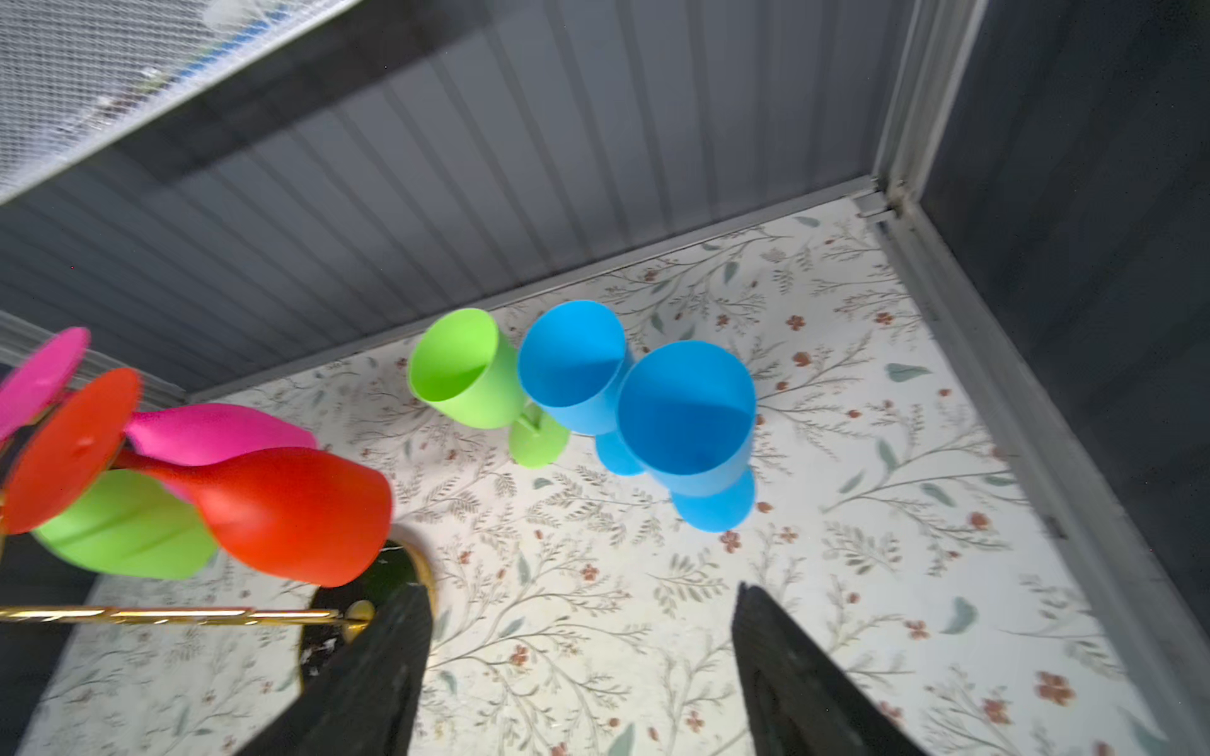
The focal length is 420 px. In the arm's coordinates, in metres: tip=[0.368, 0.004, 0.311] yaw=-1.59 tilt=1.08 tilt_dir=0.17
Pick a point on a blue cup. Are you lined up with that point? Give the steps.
Blue cup: pixel (573, 358)
Where the gripper would land, going straight down: (706, 648)
Offset right in the picture: about -0.064 m
Offset up in the picture: about 0.189 m
Picture right, in the arm's axes = (cos(yaw), sin(yaw)) = (cos(-1.59), sin(-1.59)) = (-0.019, -1.000)
Picture up, in the arm's axes = (-sin(yaw), cos(yaw)) = (1.000, -0.019)
Move = offset right * picture right + offset up * picture up = -0.064 * (-0.019, -1.000) + 0.189 * (1.000, -0.019) = (0.190, 0.060) m
Goal = tip + move = (0.368, 0.004) + (0.190, 0.060) = (0.558, 0.064) m
Distance to move = sqrt(0.190^2 + 0.060^2) = 0.199 m
Lined up (within 0.02 m)? 0.199 >= 0.02, so no
